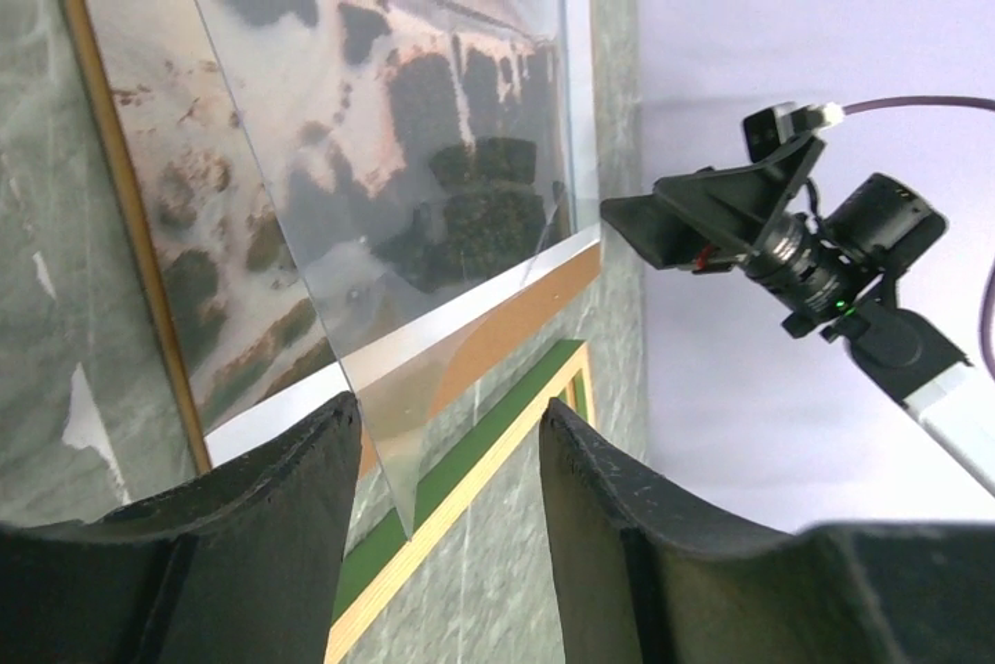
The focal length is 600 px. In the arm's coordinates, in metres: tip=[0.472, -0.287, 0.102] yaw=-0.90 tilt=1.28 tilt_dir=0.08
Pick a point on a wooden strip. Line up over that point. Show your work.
Wooden strip: pixel (172, 353)
Going straight down, the gripper lands at: (224, 392)
Offset right in the image ≈ -0.020 m
Offset up in the image ≈ 0.012 m
Image right, in the arm's axes = (cos(yaw), sin(yaw)) = (cos(-0.90), sin(-0.90)) = (0.622, -0.783)
Image up, in the arm's axes = (-sin(yaw), cos(yaw)) = (0.783, 0.622)
Move = offset right * image right + offset up * image up = -0.020 * (0.622, -0.783) + 0.012 * (0.783, 0.622) = (-0.003, 0.023) m
Goal = tip + move = (0.472, -0.287) + (-0.003, 0.023) = (0.469, -0.264) m
Distance to move = sqrt((-0.003)^2 + 0.023^2) = 0.023 m
Lined up before the move (within 0.02 m)? 0.023 >= 0.02, so no
